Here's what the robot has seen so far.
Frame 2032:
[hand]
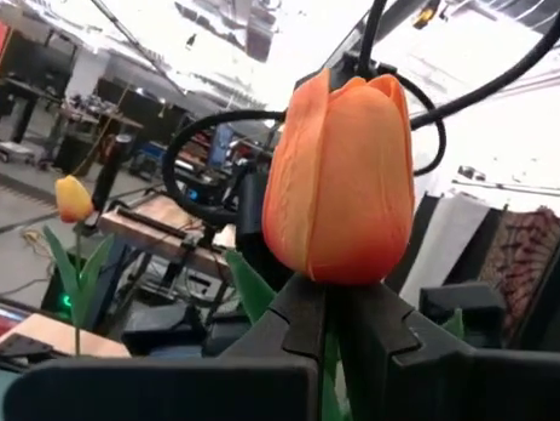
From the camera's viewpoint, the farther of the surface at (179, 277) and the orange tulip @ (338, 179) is the surface at (179, 277).
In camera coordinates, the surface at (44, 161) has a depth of 5.19m.
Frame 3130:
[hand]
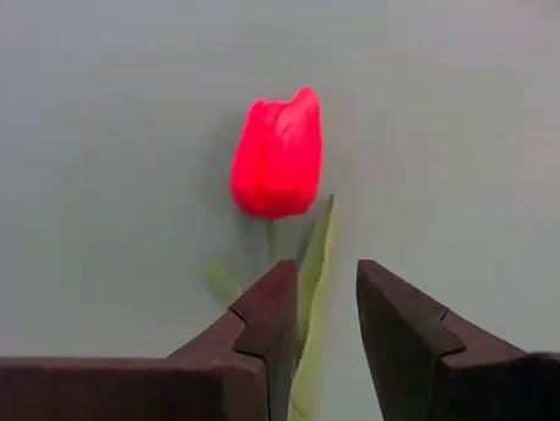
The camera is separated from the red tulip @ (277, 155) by 0.13m.
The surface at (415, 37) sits 0.18m from the camera.
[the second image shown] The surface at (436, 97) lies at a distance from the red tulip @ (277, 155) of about 0.10m.
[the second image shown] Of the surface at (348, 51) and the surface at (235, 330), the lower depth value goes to the surface at (235, 330).
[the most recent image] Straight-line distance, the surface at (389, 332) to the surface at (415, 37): 0.16m.
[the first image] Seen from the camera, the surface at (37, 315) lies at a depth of 0.70m.
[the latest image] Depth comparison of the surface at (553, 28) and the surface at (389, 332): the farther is the surface at (553, 28).
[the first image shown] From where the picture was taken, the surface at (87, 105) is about 5.12m away.
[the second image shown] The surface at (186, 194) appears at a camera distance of 0.15m.
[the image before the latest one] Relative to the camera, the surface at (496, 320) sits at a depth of 0.18m.
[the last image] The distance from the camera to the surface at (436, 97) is 0.19m.
